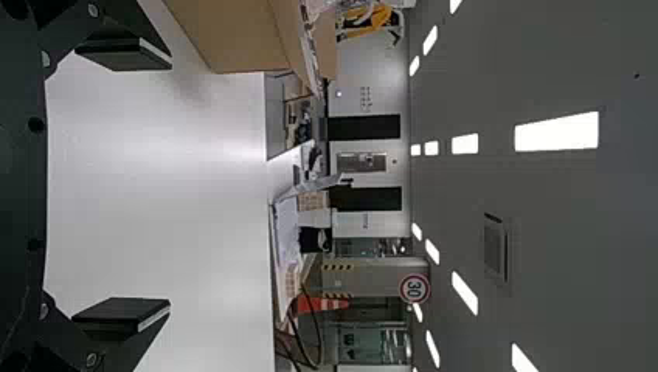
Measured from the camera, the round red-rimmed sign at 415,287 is 5173 millimetres away.
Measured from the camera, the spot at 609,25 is 2178 millimetres away.
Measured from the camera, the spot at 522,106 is 3369 millimetres away.
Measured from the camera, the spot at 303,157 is 1760 millimetres away.
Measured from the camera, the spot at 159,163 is 385 millimetres away.
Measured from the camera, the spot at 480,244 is 4674 millimetres away.
